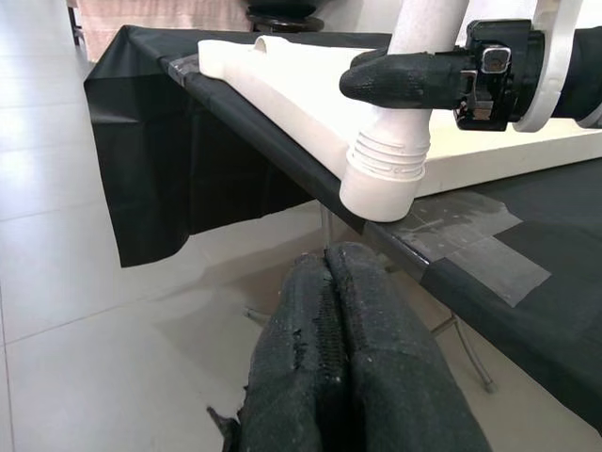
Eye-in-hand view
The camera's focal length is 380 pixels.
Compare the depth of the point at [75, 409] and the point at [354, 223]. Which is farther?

The point at [75, 409]

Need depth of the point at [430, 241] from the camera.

Roughly 27.1 cm

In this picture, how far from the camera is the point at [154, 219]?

Roughly 80.9 cm

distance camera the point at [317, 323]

Roughly 6.6 cm

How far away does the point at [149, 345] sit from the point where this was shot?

Roughly 84.9 cm

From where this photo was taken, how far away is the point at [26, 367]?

Roughly 78.4 cm

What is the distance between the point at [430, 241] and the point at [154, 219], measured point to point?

Roughly 67.6 cm

